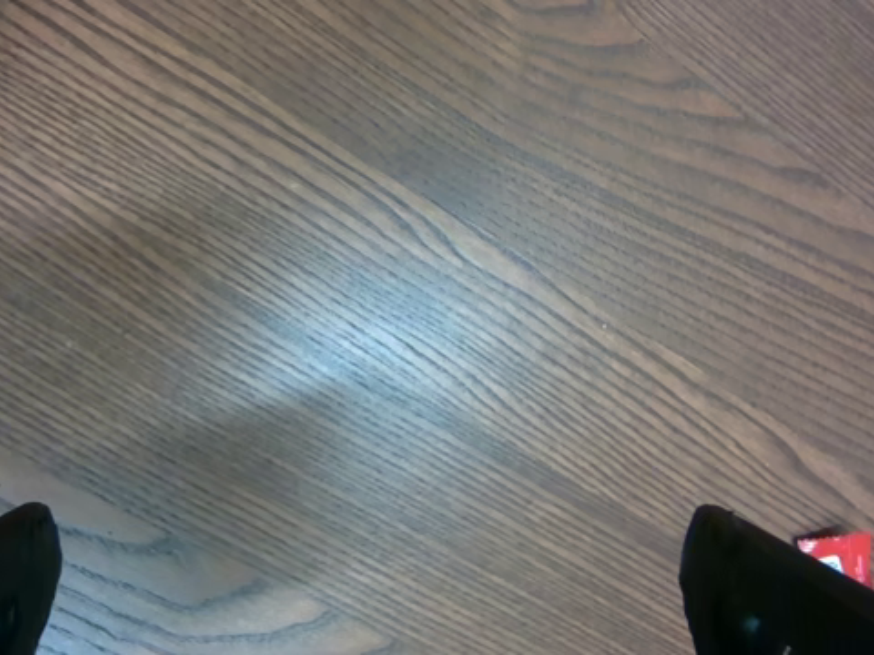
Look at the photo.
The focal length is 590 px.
How much reach is still needed along the approach axis to get level with the red packet at x=840, y=552? In inches, please. A rough figure will do. Answer: ~5 inches
how much to nudge the hand left or right for the red packet at x=840, y=552
In inches, please. A rough figure will do. Answer: 9 inches right
As viewed from the wrist camera, by how much is the red packet at x=840, y=552 above or below the gripper's line? In inches, please. A rough figure will do. Answer: 6 inches down
